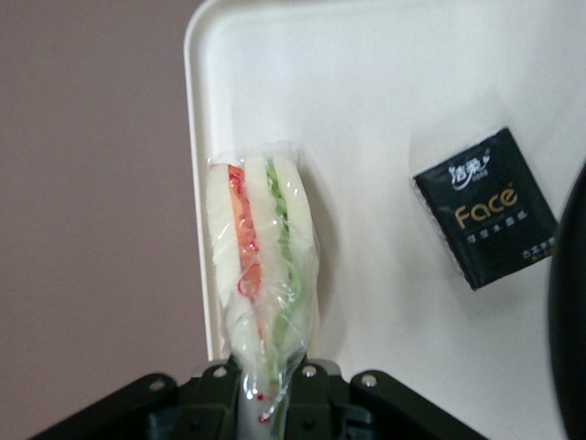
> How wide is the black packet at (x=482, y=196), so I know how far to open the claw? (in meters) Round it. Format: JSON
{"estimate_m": 0.05}
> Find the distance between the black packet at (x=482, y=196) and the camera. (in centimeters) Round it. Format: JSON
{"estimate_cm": 18}
